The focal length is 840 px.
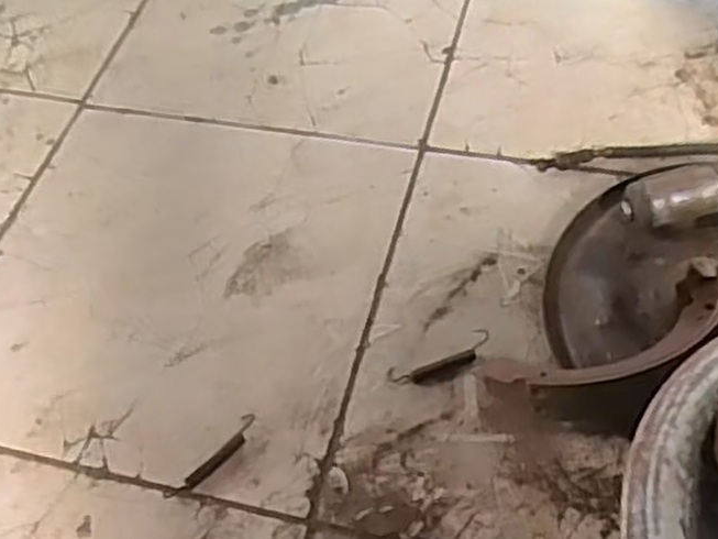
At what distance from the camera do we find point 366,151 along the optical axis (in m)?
0.870

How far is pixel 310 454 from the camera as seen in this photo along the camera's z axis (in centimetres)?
70.1

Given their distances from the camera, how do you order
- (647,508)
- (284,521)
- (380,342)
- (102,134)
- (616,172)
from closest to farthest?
(647,508) < (284,521) < (380,342) < (616,172) < (102,134)

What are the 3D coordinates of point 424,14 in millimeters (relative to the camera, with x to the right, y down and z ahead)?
(77, -296, 977)

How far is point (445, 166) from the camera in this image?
2.792ft

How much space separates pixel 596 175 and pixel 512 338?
0.208 m

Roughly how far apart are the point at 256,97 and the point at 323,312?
290 millimetres

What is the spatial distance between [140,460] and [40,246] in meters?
0.266

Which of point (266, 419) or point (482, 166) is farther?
point (482, 166)

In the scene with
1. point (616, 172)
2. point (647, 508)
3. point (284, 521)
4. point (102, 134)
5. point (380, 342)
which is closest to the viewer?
point (647, 508)

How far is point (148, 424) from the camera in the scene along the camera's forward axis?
28.69 inches

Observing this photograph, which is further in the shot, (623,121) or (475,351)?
(623,121)

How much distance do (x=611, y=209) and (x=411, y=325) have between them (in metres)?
0.211

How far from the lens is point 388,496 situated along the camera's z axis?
67.7cm

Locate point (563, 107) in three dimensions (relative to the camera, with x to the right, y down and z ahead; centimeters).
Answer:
(21.5, -17.1, 88.1)

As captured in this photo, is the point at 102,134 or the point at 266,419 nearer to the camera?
the point at 266,419

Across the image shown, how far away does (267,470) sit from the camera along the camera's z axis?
697mm

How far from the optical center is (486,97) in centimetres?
90.1

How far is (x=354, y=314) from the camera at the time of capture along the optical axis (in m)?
0.766

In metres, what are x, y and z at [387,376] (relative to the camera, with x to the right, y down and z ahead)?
(0.025, 0.093, 0.730)

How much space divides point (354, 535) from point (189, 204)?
0.377m

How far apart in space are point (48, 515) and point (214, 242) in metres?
0.288

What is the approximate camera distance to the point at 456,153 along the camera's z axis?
2.823 feet
